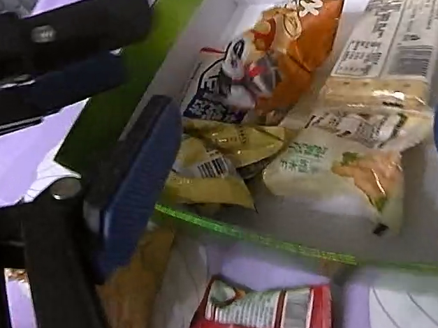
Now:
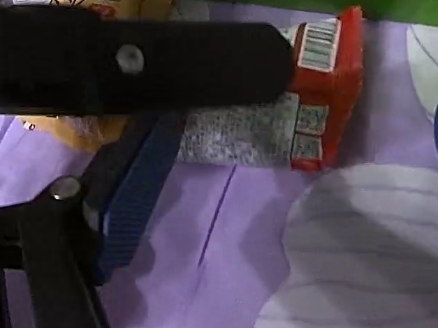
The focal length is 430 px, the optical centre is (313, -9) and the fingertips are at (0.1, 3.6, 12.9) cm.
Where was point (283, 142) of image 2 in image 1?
out of view
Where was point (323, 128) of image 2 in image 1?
out of view
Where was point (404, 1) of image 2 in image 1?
[365, 271]
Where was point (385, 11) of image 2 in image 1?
[349, 276]
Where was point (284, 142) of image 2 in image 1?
out of view
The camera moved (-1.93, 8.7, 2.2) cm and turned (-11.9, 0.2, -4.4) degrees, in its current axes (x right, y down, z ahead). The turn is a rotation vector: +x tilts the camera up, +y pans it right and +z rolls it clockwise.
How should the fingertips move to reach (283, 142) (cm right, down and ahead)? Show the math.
In image 1: out of view, so can't triangulate
Estimated depth ≈ 13.1 cm
Right of the camera ≈ -1.0 cm
Down from the camera ≈ 4.8 cm
From the fingertips = (right, down, depth) - fingertips = (-1.0, 4.8, 13.1) - (0.1, 3.6, 12.9) = (-1.1, 1.2, 0.2) cm
Would the fingertips close on that exact spot? maybe
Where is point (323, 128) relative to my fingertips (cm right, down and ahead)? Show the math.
In image 1: out of view, so can't triangulate
Estimated depth ≈ 13.3 cm
Right of the camera ≈ 0.3 cm
Down from the camera ≈ 4.4 cm
From the fingertips = (right, down, depth) - fingertips = (0.3, 4.4, 13.3) - (0.1, 3.6, 12.9) = (0.2, 0.8, 0.4) cm
Would the fingertips close on that exact spot? yes
